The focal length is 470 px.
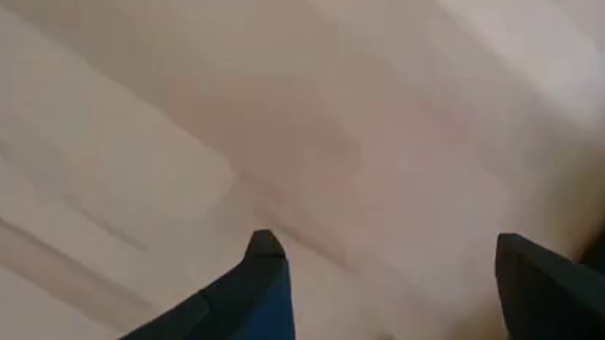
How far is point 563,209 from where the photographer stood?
0.913 ft

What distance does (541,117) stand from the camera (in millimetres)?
268

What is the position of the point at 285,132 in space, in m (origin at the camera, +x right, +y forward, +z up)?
(-0.009, 0.273, 0.021)

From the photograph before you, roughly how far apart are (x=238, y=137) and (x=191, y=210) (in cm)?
5.1

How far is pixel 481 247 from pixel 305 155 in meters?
0.12

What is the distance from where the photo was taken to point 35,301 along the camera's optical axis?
296 millimetres

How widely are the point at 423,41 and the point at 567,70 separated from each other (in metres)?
0.09

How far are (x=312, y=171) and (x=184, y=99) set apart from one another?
81 mm

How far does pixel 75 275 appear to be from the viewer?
0.959 ft

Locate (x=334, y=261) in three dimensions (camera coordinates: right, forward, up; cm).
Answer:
(2.0, 28.8, -5.6)

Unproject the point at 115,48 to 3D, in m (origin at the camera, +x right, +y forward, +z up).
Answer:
(-0.098, 0.267, 0.064)

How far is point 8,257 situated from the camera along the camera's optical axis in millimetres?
290

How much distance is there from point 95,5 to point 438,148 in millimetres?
200

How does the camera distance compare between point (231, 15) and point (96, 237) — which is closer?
point (231, 15)

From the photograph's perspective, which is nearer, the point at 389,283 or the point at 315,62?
the point at 315,62

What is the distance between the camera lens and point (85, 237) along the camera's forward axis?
0.29m

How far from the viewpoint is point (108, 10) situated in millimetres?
263

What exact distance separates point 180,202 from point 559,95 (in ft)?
0.76

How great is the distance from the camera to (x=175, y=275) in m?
0.29

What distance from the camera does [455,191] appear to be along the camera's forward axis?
0.28 m
